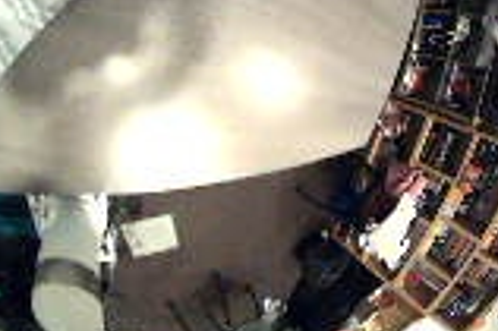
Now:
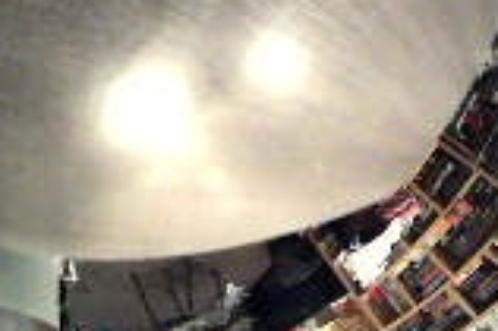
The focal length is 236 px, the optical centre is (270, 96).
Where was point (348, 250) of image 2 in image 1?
[365, 233]
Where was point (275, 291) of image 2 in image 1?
[311, 295]
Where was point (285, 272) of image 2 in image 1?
[315, 274]
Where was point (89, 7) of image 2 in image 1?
[132, 23]
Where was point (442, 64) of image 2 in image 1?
[357, 26]
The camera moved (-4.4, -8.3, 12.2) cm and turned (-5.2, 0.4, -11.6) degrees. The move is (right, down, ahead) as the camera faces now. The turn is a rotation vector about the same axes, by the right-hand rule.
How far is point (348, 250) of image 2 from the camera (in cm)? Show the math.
In image 1: (365, 233)
Lens distortion: too large to triangulate
Depth ≈ 108.9 cm
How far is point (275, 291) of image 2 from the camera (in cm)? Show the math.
In image 1: (311, 295)
Lens distortion: too large to triangulate
Depth ≈ 204.6 cm
